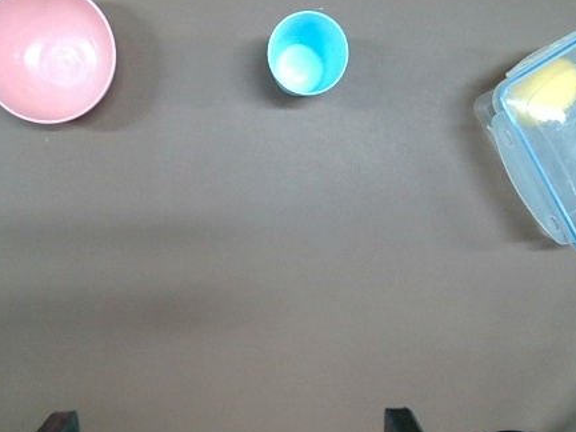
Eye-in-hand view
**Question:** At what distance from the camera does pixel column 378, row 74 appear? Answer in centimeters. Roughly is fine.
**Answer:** Approx. 58 cm

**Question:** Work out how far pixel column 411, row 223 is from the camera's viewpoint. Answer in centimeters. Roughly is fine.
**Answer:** Approx. 59 cm

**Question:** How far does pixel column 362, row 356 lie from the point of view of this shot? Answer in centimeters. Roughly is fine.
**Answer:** Approx. 60 cm

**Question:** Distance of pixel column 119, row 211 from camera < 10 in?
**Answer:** No

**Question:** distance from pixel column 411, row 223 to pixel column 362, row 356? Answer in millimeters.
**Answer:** Approx. 165 mm

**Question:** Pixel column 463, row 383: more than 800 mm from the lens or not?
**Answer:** No

